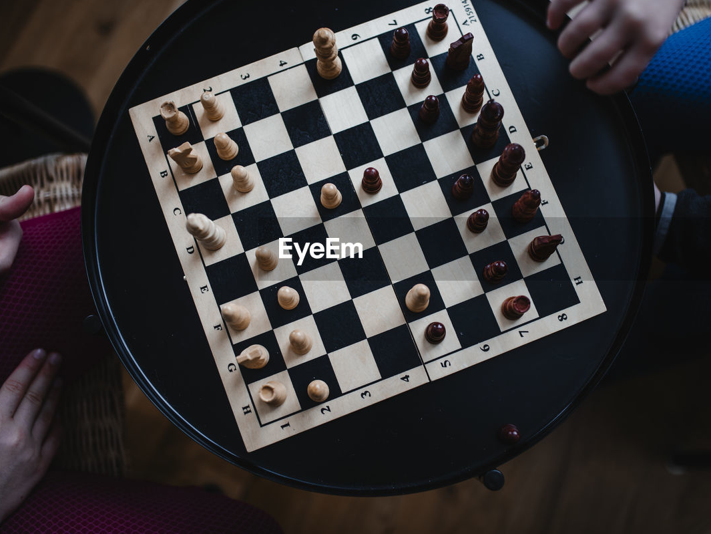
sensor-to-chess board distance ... 50.9 centimeters
